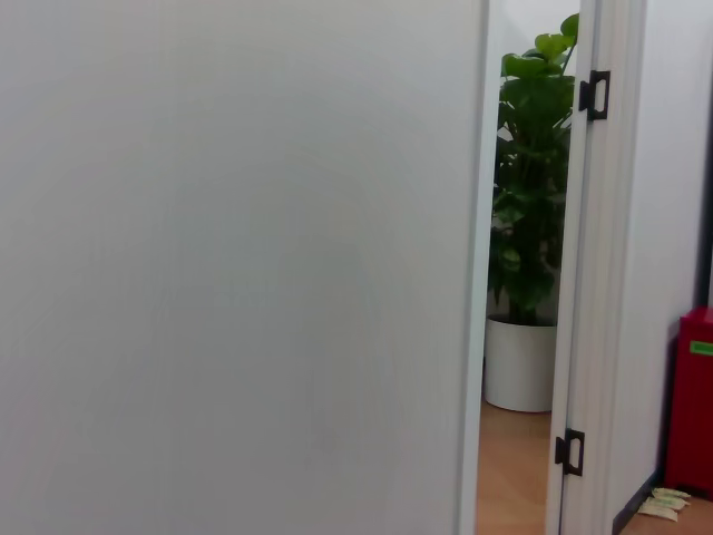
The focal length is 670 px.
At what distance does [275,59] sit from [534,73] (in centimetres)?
193.5

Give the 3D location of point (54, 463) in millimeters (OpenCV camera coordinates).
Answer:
(-238, 149, 523)

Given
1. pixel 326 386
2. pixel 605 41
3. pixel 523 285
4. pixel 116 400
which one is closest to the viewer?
pixel 116 400

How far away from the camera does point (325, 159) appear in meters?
0.722

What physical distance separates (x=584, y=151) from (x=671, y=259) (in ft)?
1.798

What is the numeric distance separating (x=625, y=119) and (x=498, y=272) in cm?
112.8

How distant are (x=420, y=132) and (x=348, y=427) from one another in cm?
37.8

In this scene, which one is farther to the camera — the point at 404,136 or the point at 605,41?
the point at 605,41

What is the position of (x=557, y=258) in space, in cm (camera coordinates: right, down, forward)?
(74.8, -4.3, 261.8)

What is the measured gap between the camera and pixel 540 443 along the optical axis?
8.170 ft

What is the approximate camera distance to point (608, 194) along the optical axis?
1636 millimetres

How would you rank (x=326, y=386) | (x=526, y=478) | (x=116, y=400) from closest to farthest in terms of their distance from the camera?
1. (x=116, y=400)
2. (x=326, y=386)
3. (x=526, y=478)

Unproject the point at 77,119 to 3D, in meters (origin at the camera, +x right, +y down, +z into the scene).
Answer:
(-0.211, -0.110, 0.502)

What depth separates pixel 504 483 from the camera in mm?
2151

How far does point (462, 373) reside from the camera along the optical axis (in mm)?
1025

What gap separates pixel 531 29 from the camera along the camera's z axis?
2.788 metres

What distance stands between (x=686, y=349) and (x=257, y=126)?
1905mm

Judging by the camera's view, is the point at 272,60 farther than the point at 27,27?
Yes

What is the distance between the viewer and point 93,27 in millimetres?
502

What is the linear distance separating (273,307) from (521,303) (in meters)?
2.101

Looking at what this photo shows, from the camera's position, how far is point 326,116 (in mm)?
715

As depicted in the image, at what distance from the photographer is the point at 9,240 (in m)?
0.476

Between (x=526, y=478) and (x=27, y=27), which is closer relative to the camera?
(x=27, y=27)
